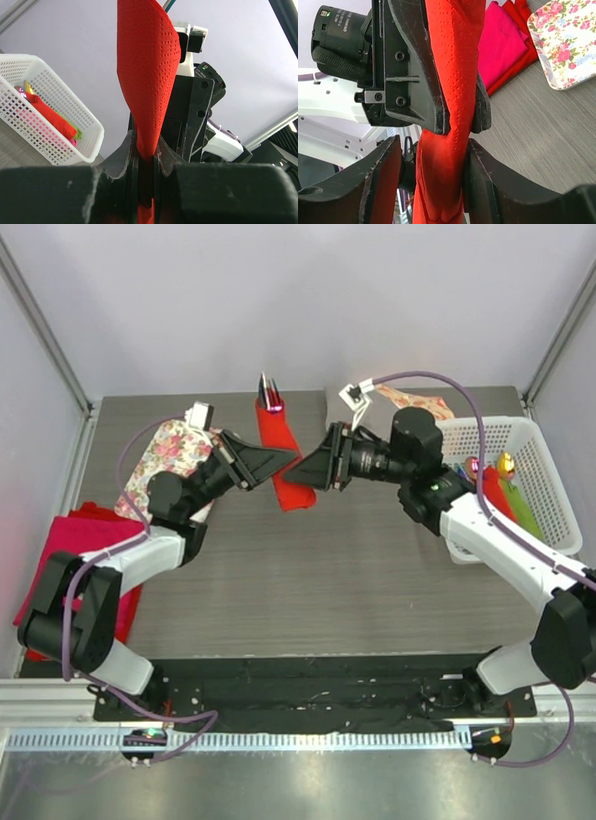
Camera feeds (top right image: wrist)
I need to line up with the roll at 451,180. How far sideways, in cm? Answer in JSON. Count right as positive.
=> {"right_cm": 1.1}
